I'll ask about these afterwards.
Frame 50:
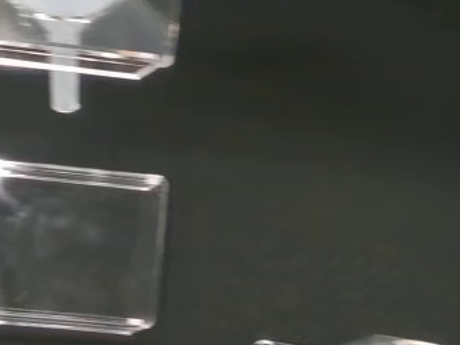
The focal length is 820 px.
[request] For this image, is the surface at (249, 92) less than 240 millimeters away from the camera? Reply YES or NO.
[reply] NO.
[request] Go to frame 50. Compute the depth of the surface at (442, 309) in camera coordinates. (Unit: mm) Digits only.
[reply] 455
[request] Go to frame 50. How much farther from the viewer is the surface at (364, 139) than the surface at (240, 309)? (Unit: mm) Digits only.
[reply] 84
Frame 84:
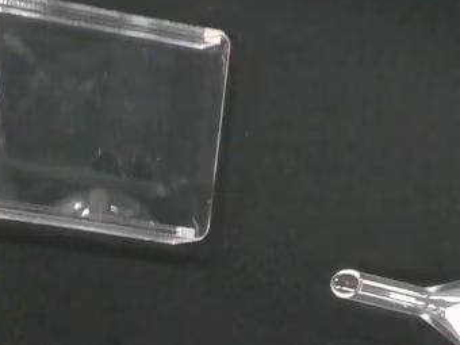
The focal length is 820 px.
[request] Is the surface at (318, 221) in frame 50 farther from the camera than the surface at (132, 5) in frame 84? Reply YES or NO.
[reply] YES.
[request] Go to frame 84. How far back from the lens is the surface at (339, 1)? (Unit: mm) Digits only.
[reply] 387
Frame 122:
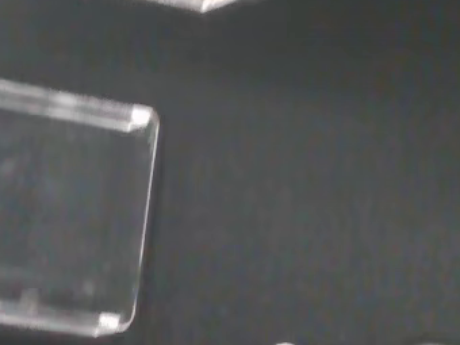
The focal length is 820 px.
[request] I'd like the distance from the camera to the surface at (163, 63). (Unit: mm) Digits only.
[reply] 380
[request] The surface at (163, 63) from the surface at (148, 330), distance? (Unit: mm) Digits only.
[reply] 126
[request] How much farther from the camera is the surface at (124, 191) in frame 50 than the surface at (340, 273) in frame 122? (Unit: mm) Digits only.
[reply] 124
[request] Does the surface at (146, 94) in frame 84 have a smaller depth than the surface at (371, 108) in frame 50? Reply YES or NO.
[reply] YES.
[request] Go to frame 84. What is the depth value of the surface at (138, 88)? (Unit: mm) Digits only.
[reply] 350
